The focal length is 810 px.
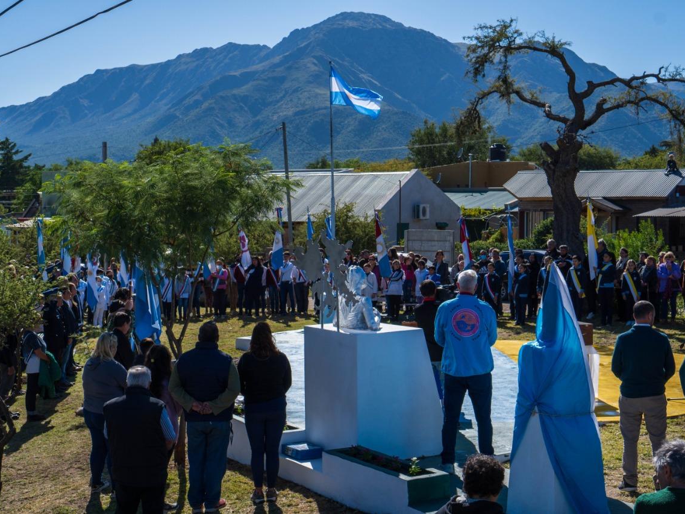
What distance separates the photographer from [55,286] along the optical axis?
41.9ft

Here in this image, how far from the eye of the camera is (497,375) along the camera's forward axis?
13323mm

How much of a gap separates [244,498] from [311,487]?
2.21ft

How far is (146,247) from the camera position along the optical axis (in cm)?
1129

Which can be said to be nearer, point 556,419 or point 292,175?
point 556,419

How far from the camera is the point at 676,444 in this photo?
4305 millimetres

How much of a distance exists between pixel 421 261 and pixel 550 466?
1579cm

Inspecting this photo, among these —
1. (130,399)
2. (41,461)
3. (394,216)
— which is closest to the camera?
(130,399)

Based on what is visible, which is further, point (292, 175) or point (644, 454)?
point (292, 175)

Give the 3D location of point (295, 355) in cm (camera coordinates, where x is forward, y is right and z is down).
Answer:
(1550, -90, 190)

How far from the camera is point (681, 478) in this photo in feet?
13.7

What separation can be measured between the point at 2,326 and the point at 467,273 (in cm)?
461

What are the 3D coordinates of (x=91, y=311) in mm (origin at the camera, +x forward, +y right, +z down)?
(22732, -7071, 1543)

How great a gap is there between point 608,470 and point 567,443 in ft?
7.55

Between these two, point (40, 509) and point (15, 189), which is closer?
point (40, 509)

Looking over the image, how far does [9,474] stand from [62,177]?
497cm

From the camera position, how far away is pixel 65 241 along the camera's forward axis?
1322 cm

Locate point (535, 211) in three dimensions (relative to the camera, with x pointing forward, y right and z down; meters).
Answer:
(45.64, 10.94, -2.59)

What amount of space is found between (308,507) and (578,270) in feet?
44.0

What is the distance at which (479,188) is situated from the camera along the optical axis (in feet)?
196

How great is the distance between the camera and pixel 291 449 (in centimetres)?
866

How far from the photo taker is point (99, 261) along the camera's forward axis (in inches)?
567

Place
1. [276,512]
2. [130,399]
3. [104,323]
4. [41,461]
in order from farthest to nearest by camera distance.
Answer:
[104,323]
[41,461]
[276,512]
[130,399]
